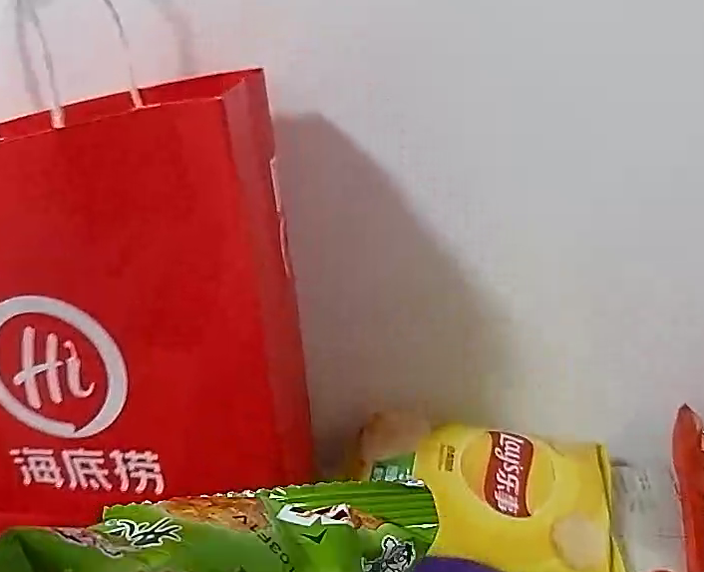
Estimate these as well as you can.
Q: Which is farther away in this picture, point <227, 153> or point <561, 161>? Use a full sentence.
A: Measured from the camera, the farther of point <227, 153> and point <561, 161> is point <561, 161>.
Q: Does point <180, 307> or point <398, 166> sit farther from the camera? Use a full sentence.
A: In this photo, of point <180, 307> and point <398, 166>, the more distant one is point <398, 166>.
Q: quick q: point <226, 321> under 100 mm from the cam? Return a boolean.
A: False
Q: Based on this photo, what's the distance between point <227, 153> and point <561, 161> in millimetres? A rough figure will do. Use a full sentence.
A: Point <227, 153> and point <561, 161> sit about 211 mm from each other.
